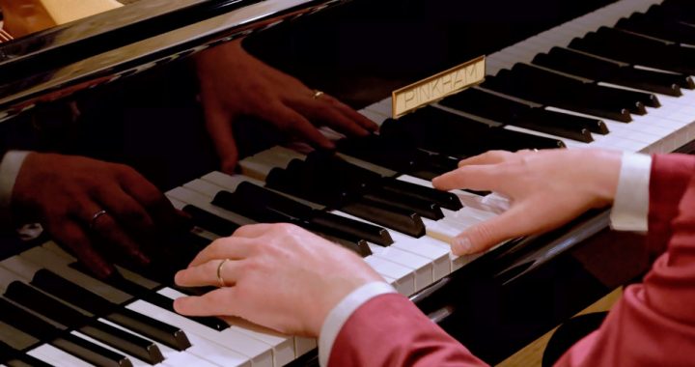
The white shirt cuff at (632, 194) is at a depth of 90 centimeters.
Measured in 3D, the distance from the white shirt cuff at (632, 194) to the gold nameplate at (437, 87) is 18 centimeters.
